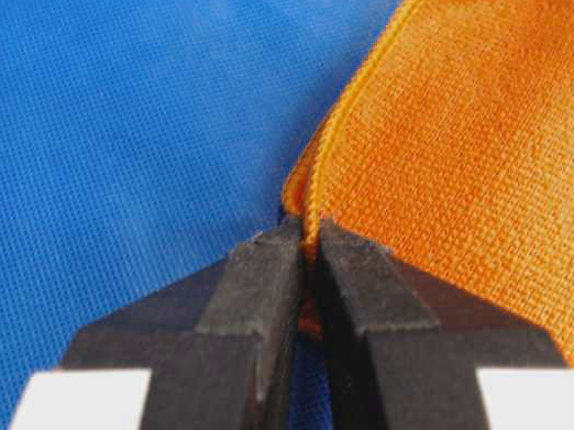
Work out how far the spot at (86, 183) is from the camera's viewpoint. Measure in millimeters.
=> Somewhere near 165 mm.
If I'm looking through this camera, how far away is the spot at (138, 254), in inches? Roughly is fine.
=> Estimated at 6 in.
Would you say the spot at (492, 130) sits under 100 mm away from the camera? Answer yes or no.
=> No
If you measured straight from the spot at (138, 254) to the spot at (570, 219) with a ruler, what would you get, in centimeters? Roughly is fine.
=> It comes to 10 cm.
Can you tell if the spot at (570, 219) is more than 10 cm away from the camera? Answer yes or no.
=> Yes
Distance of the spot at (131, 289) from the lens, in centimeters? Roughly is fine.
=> 15 cm or so.
